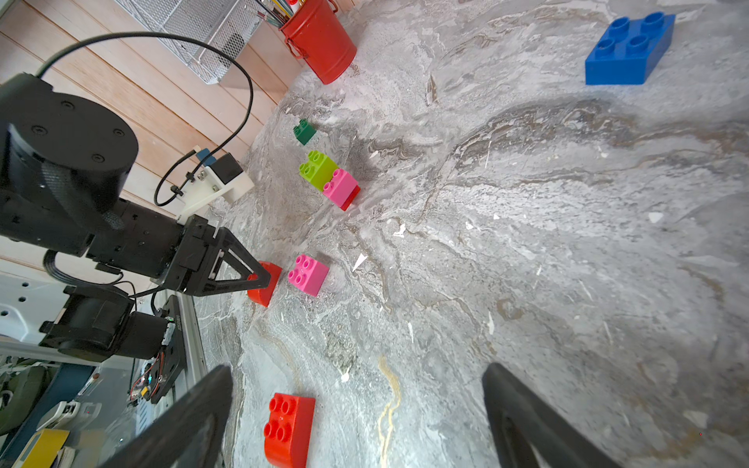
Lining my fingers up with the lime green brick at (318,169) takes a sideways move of 4.6 centimetres to the left.
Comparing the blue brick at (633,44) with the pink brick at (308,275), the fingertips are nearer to the pink brick.
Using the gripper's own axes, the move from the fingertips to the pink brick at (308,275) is 5.6 centimetres to the left, 7.3 centimetres down and 16.2 centimetres forward.
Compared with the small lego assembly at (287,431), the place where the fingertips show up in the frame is higher.
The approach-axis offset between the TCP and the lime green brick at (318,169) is 21.2 centimetres.
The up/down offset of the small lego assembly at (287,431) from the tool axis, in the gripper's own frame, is 13.0 centimetres down.
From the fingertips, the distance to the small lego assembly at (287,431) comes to 15.1 centimetres.
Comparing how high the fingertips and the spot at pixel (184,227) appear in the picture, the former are lower.
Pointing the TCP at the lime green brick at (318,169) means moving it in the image up.
